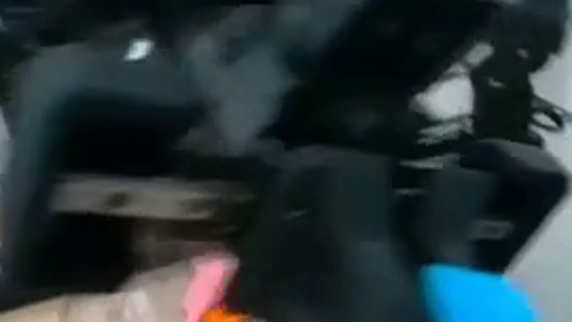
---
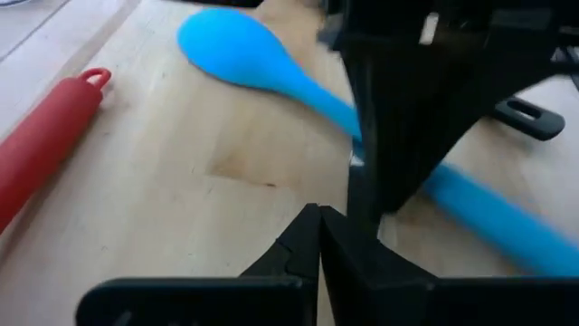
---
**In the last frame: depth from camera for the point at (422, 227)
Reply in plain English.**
Close to 139 mm.

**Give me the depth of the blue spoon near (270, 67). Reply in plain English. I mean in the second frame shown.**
It's roughly 168 mm from the lens.

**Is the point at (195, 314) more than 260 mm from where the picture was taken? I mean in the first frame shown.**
Yep

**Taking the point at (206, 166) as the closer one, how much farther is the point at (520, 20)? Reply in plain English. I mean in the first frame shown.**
The point at (520, 20) sits 451 mm further back.

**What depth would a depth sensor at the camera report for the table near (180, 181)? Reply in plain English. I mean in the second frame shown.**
I'd say 140 mm.

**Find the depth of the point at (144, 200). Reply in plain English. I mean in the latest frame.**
About 133 mm from the camera.

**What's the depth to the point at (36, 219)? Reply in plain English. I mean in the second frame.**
Somewhere near 123 mm.

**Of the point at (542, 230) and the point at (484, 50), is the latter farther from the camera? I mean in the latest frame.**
Nope

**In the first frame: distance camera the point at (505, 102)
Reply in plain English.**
Roughly 668 mm.

